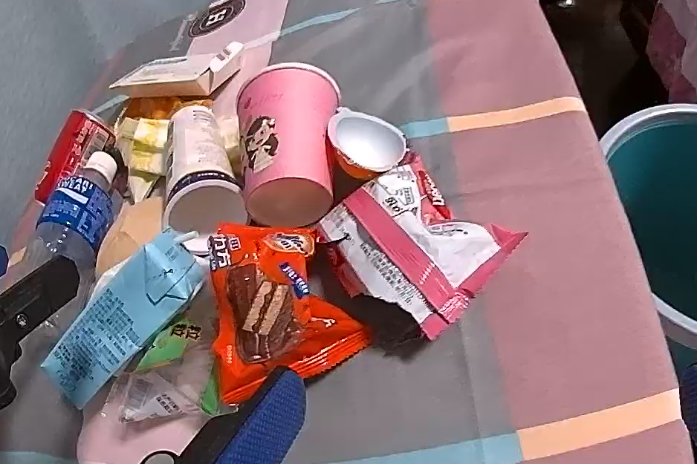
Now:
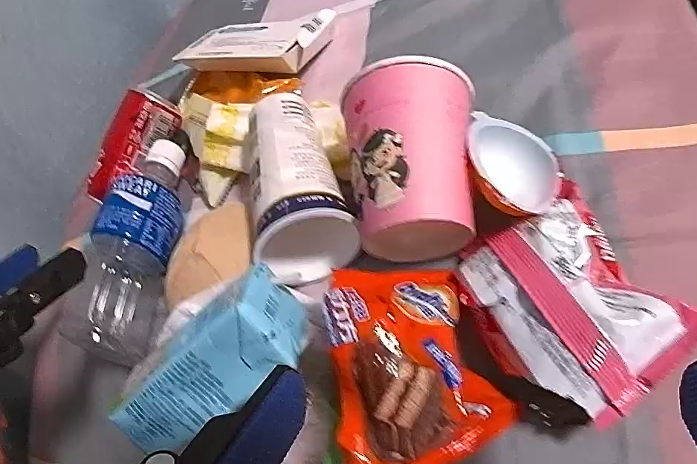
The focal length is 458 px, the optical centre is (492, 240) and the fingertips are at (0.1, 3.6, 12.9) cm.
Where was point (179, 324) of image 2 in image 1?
[104, 288]
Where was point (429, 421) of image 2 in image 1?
[283, 326]
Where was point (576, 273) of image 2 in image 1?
[403, 208]
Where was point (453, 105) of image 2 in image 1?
[318, 98]
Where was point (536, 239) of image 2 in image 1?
[374, 188]
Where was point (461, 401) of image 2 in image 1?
[311, 312]
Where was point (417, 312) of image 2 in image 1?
[278, 244]
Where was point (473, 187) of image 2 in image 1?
[332, 159]
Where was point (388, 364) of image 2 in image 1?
[253, 283]
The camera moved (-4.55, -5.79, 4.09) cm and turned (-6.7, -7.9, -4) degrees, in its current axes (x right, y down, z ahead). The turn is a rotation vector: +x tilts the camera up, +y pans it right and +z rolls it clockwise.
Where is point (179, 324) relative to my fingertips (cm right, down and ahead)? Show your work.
Match in image 1: (104, 288)
Lens distortion: too large to triangulate
Depth by eye ≈ 20.4 cm
Right of the camera ≈ -17.1 cm
Down from the camera ≈ 4.6 cm
Offset = (right, down, depth) − fingertips = (-17.1, 4.6, 20.4) − (0.1, 3.6, 12.9) = (-17.2, 1.0, 7.5) cm
Is that point where the fingertips would close? no
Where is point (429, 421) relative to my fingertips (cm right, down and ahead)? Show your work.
Match in image 1: (283, 326)
Lens distortion: significant, but it mostly cancels in the depth
With the camera's turn undone = (283, 326) rotated by (6.7, 7.9, 4) degrees = (354, 257)
Disparity in y = 257 − 421 = -164 px
Pixels from centre = 257 − 240 = 17 px
Depth = (focal length × move down − pixels from centre × move ahead) / disparity = (458 × (-5.79) − 17 × 4.09) / (-164) = (-2651.82 − 69.53) / (-164) = -2721.35 / (-164) = 16.6 cm
Right of the camera ≈ -2.4 cm
Down from the camera ≈ 7.0 cm
Offset = (right, down, depth) − fingertips = (-2.4, 7.0, 16.6) − (0.1, 3.6, 12.9) = (-2.5, 3.4, 3.7) cm
Is that point where the fingertips would close? no
